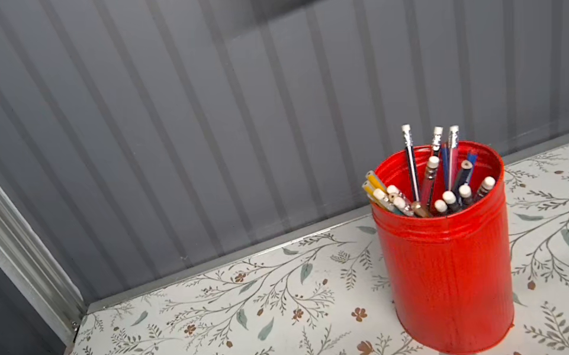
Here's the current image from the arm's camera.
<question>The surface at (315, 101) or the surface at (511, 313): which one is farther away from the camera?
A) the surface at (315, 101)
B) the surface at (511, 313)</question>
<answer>A</answer>
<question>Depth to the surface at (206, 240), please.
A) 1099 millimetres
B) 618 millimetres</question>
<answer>B</answer>
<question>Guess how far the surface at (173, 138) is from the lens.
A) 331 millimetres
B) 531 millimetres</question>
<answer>B</answer>
